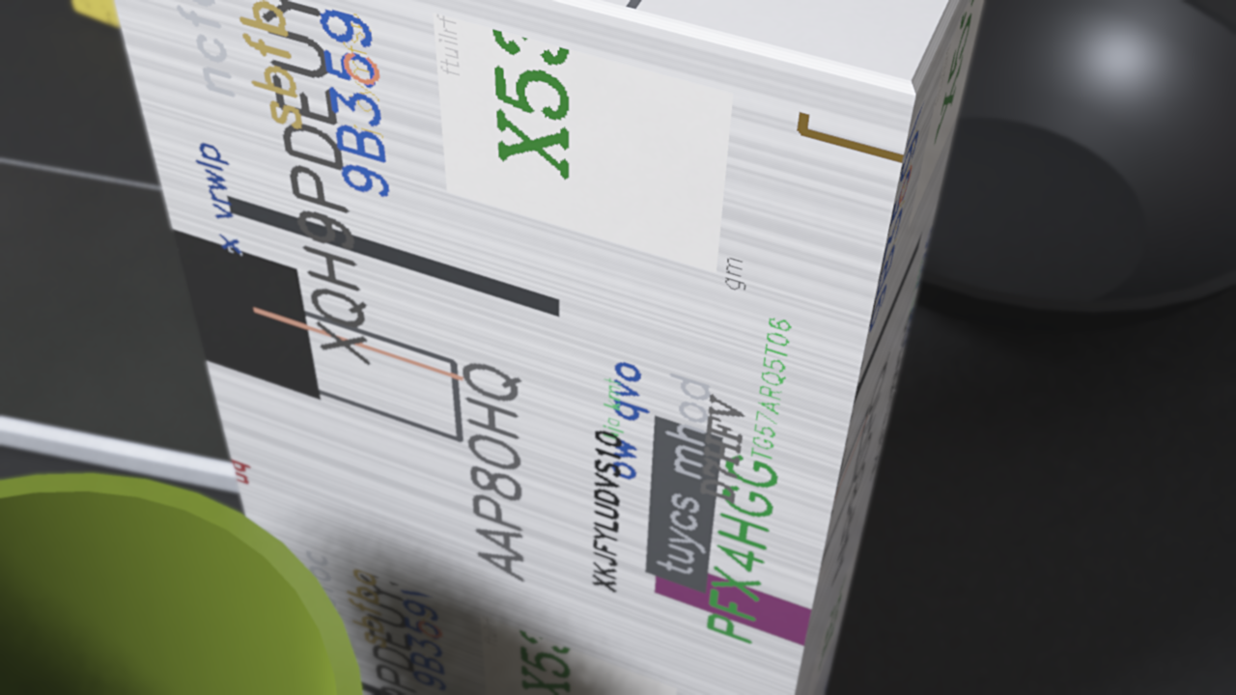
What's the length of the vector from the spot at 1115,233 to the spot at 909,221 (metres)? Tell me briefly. 0.215 meters or so.
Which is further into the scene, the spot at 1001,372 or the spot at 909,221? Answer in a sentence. It would be the spot at 1001,372.
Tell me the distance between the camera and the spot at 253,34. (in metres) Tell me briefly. Approximately 0.168 meters.
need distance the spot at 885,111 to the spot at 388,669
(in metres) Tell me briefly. About 0.153 meters.
